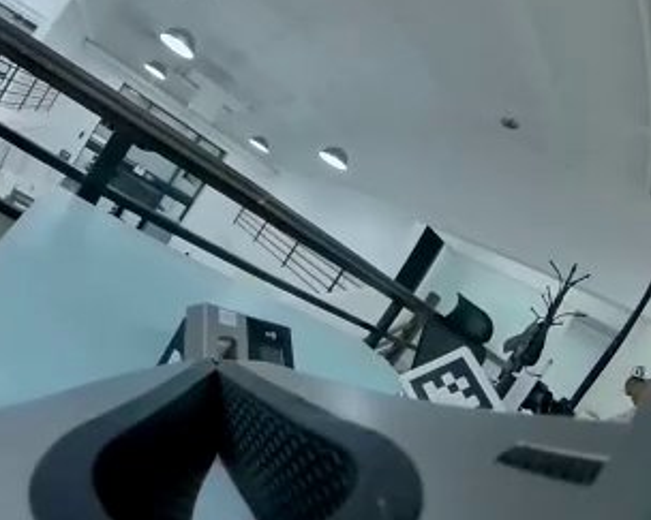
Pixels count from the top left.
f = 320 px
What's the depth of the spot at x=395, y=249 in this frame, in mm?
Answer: 5908 mm
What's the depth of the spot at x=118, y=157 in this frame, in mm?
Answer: 678 mm
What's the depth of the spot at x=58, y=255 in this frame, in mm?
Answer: 355 mm
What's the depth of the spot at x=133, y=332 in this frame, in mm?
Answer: 360 mm
